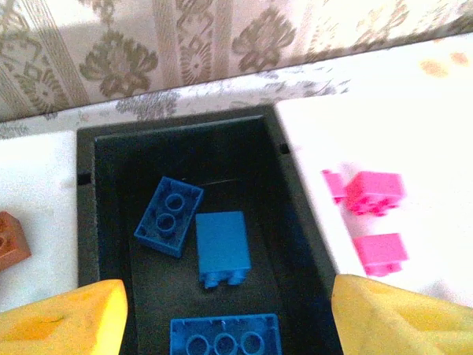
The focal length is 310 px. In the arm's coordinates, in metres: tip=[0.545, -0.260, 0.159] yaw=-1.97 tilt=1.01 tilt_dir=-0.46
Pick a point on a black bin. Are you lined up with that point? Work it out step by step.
Black bin: pixel (88, 204)
Going straight down, the gripper lands at: (214, 329)
Offset right in the picture ≈ -0.067 m
Offset up in the picture ≈ 0.052 m
Picture right, in the arm's axes = (cos(yaw), sin(yaw)) = (cos(-1.97), sin(-1.97)) = (-0.389, -0.921)
Picture up, in the arm's axes = (-sin(yaw), cos(yaw)) = (0.921, -0.389)
Move = offset right · picture right + offset up · picture up = -0.067 · (-0.389, -0.921) + 0.052 · (0.921, -0.389) = (0.074, 0.041) m
Goal = tip + move = (0.545, -0.260) + (0.074, 0.041) = (0.619, -0.219) m
Distance to move = √(0.074² + 0.041²) = 0.085 m
Lined up (within 0.02 m)? 0.085 ≥ 0.02, so no
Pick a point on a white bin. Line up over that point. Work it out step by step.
White bin: pixel (442, 141)
Going straight down, the gripper lands at: (214, 329)
Offset right in the picture ≈ 0.219 m
Offset up in the picture ≈ 0.163 m
Picture right, in the arm's axes = (cos(yaw), sin(yaw)) = (cos(-1.97), sin(-1.97)) = (-0.389, -0.921)
Picture up, in the arm's axes = (-sin(yaw), cos(yaw)) = (0.921, -0.389)
Move = offset right · picture right + offset up · picture up = 0.219 · (-0.389, -0.921) + 0.163 · (0.921, -0.389) = (0.065, -0.265) m
Goal = tip + move = (0.545, -0.260) + (0.065, -0.265) = (0.610, -0.525) m
Distance to move = √(0.065² + (-0.265)²) = 0.273 m
Lined up before the move (within 0.02 m)? 0.273 ≥ 0.02, so no
